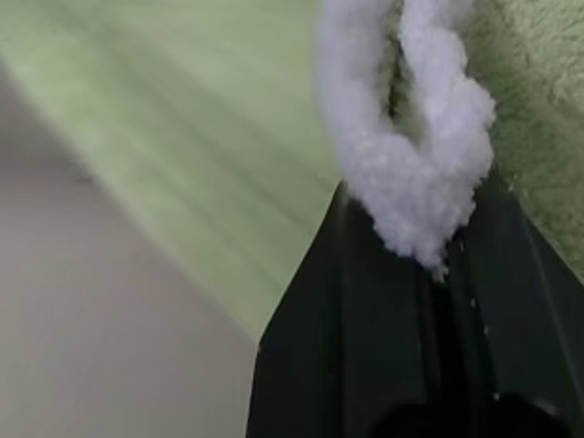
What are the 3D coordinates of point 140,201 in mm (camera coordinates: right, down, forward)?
(-36, -5, 182)

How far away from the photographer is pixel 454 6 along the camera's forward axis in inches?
3.23

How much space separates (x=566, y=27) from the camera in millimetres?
90

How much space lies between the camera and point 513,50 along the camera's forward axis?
9.2 centimetres

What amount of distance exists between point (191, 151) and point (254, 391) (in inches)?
4.93

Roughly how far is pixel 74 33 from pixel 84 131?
34 millimetres

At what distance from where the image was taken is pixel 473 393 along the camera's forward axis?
2.48 inches

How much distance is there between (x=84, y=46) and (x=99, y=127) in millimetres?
29

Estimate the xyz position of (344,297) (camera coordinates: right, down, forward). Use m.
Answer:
(0.005, 0.007, 0.066)

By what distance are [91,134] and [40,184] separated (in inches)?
0.77

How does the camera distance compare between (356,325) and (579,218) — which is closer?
(356,325)

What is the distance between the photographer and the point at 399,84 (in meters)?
0.077

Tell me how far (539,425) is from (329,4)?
0.049 meters

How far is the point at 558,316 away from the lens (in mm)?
65

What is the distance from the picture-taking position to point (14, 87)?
215 mm

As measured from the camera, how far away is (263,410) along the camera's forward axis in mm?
63

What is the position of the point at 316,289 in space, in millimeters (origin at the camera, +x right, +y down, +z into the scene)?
(2, 6, 68)

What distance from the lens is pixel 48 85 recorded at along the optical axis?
20.3cm
